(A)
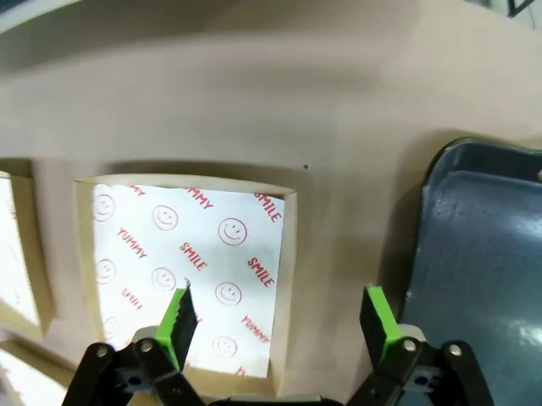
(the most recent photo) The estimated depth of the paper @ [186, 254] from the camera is 7.6 in.
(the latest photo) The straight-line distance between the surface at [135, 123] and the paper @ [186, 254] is 3.6 in.
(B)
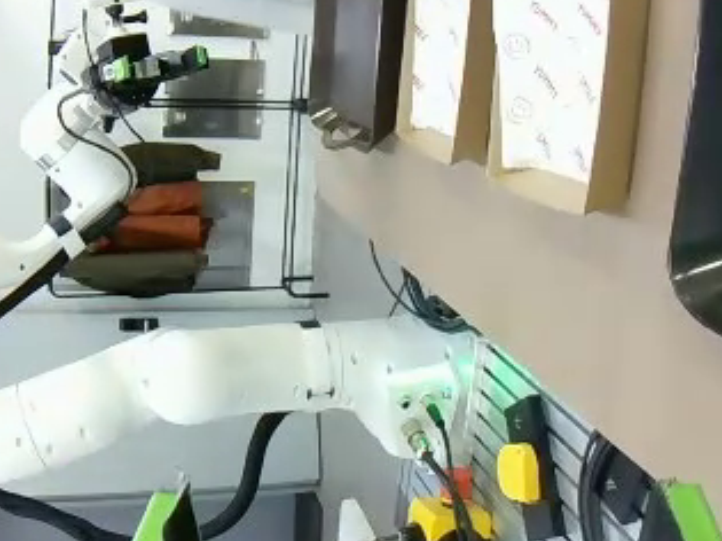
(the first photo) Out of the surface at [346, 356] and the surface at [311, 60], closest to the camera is the surface at [311, 60].
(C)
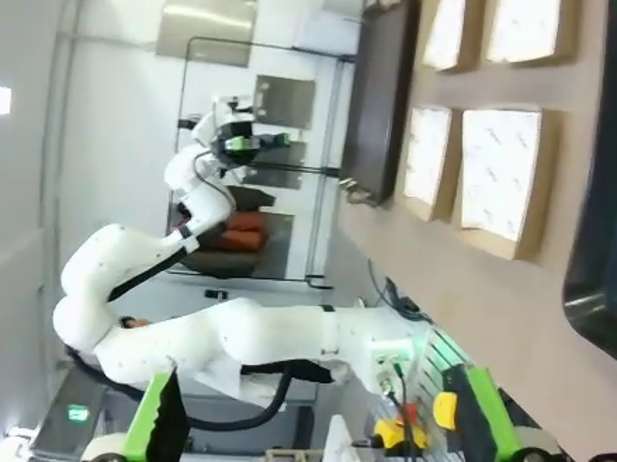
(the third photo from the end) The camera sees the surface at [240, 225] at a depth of 7.3 in.
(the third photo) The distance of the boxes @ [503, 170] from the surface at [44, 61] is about 151.2 in.
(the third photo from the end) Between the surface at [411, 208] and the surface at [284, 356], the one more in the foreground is the surface at [411, 208].
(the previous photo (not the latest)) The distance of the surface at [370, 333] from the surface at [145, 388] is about 11.3 in.
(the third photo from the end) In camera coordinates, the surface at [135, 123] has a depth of 7.0 in.
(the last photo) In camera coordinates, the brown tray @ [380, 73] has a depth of 36.7 in.
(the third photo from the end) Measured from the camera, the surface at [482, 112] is 6.2 in away.
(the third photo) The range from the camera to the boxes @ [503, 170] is 19.7 in.
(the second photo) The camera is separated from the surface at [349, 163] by 38.6 in.
